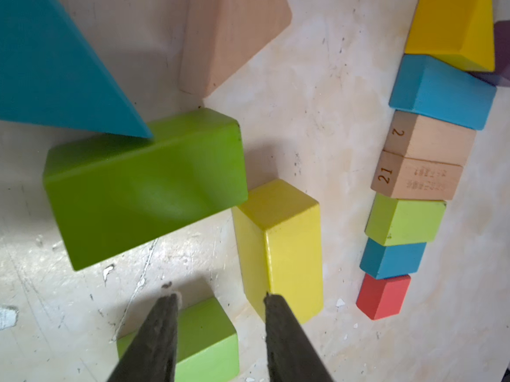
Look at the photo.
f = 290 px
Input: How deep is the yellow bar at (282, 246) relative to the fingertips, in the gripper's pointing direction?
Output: About 30 mm
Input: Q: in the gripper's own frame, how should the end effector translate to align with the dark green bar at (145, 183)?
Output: 22 mm left and 39 mm up
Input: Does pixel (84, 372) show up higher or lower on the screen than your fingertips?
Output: Lower
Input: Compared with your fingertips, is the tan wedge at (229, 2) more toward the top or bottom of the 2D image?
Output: Top
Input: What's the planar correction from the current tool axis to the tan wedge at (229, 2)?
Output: 4 mm right and 85 mm up
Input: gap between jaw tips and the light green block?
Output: About 43 mm
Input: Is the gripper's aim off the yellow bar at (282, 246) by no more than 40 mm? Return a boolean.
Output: True
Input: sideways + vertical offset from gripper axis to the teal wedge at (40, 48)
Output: 43 mm left and 77 mm up
